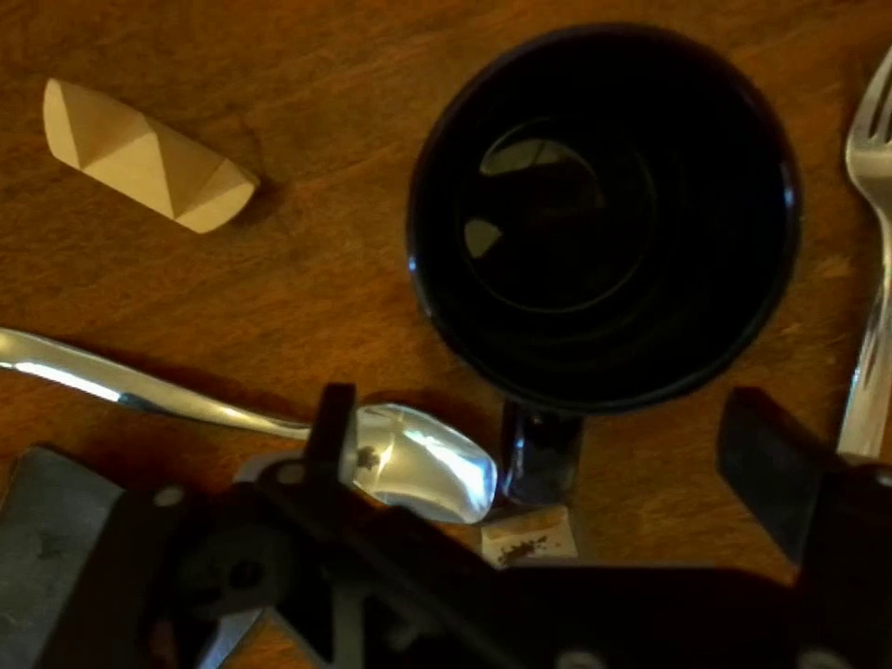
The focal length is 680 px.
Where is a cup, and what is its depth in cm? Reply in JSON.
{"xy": [601, 230], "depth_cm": 22.9}
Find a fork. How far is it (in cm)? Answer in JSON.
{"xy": [886, 151], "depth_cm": 21.8}
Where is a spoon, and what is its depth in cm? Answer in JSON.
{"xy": [415, 465], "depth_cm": 23.8}
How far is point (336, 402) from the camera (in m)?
0.144
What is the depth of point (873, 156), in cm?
21.9
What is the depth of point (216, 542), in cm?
10.9
